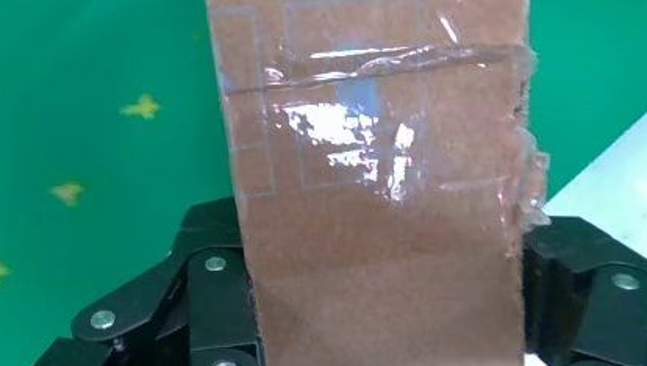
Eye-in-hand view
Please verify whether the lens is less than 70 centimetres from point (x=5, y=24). yes
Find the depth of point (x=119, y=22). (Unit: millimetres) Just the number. 335
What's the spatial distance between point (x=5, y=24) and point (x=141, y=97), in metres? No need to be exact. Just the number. 0.07
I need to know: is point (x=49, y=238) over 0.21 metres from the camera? yes
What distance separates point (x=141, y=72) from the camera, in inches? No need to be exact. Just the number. 14
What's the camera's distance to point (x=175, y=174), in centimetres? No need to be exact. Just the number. 37
